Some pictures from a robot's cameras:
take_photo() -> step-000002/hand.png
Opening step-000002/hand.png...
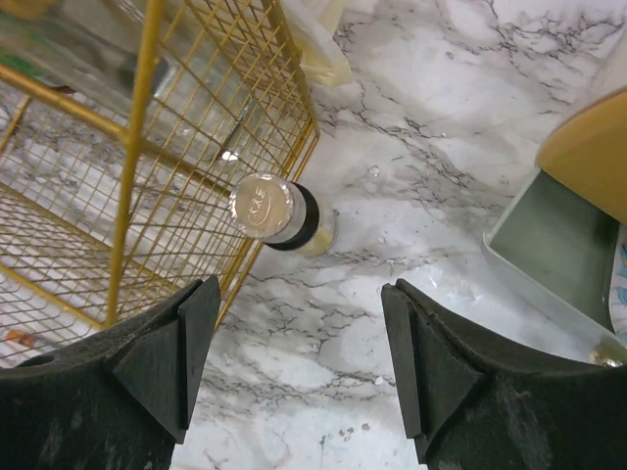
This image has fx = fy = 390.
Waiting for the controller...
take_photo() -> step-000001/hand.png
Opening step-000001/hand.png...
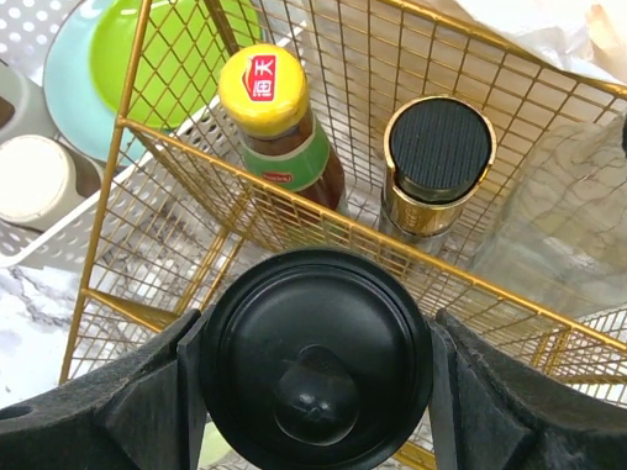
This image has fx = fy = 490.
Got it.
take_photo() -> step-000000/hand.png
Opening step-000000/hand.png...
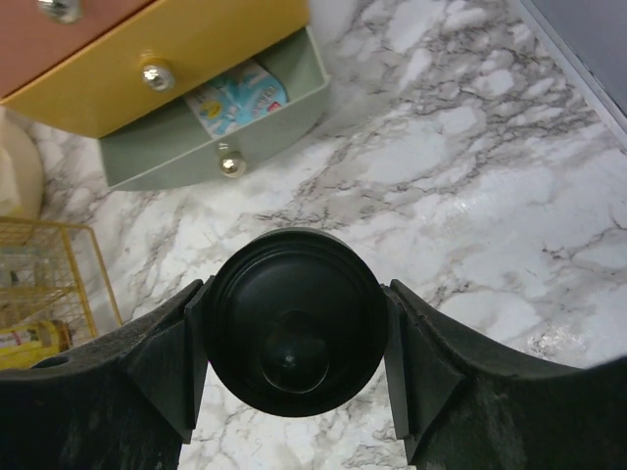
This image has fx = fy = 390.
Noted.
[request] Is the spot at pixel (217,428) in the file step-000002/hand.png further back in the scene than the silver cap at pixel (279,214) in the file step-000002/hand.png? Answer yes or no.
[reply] Yes
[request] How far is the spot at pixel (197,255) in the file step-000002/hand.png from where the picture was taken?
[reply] The depth is 31.7 centimeters.
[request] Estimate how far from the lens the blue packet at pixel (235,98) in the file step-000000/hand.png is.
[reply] About 36.0 centimeters from the camera.
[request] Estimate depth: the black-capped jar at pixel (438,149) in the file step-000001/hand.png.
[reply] About 18.4 centimeters from the camera.
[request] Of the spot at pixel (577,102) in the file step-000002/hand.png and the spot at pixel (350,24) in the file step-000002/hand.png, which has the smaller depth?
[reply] The spot at pixel (577,102) in the file step-000002/hand.png, it seems.
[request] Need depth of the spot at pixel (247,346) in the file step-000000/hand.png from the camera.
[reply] It's about 12.8 centimeters away.
